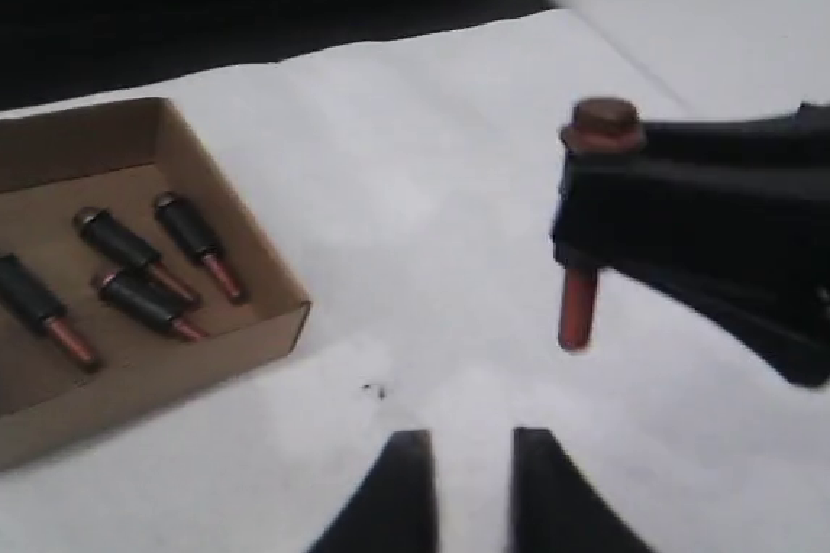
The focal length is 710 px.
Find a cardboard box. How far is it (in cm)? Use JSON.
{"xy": [110, 155], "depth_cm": 40.4}
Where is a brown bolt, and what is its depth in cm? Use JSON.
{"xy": [616, 133], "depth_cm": 18.9}
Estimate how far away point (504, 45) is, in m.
0.671
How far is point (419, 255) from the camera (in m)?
0.471
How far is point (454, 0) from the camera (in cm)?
68.3
